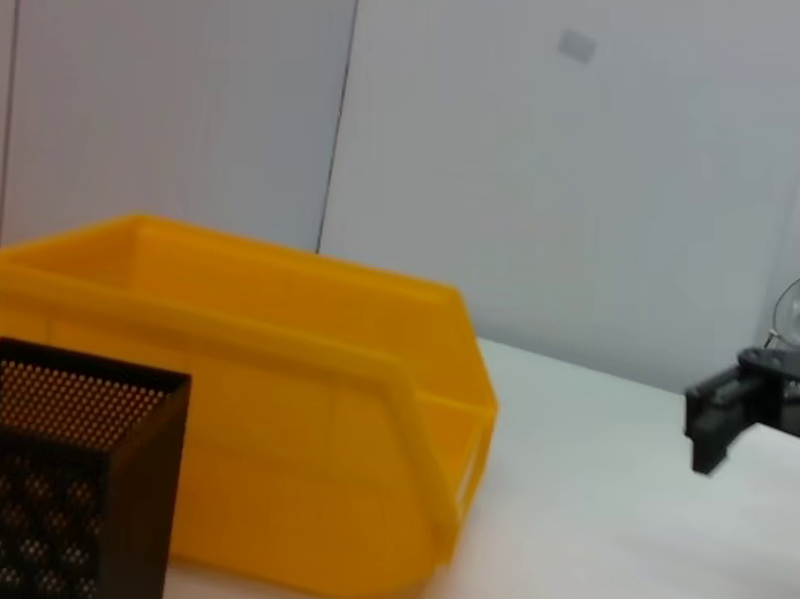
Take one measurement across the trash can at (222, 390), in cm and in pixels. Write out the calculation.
Real size ~ 17.3 cm
Edges: (182, 564), (257, 241)
Size in the image = sqrt((257 - 182)**2 + (564 - 241)**2) = 332 px
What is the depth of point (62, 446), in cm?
29.5
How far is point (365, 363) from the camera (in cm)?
39.4
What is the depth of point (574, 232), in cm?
87.7
